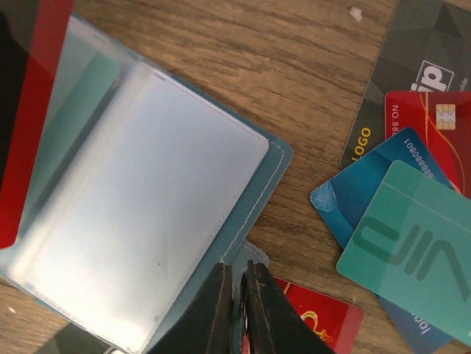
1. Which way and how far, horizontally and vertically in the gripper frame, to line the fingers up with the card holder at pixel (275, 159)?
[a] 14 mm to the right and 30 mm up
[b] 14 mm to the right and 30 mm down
a
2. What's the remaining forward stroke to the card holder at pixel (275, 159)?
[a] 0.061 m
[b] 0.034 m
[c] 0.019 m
b
